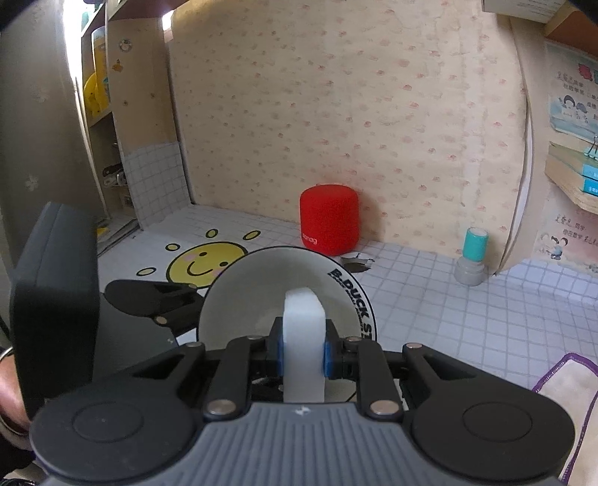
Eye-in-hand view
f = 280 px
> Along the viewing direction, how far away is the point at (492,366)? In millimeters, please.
I'd estimate 189 mm.
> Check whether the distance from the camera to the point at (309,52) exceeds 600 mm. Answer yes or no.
No.
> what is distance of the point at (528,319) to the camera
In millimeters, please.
It's roughly 222 mm from the lens.
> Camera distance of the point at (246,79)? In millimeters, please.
It's about 357 mm away.
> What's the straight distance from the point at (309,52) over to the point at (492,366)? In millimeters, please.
Approximately 409 mm.
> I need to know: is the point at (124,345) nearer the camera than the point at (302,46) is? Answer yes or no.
Yes.
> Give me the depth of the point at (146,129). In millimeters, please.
It's about 445 mm away.
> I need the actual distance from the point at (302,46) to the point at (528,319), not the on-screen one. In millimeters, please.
About 428 mm apart.
